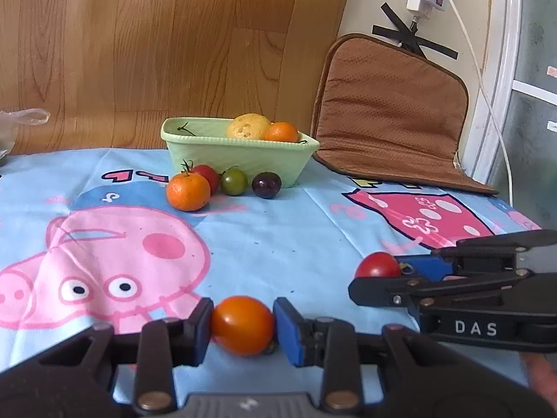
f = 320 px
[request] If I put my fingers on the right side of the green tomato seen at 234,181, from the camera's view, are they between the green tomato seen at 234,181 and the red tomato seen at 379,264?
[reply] yes
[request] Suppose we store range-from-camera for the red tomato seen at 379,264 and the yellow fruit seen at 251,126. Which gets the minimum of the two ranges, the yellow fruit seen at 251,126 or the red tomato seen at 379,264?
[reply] the red tomato
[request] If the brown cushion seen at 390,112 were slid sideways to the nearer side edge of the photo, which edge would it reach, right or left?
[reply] right
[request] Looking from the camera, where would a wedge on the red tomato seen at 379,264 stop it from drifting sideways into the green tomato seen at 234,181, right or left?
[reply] left
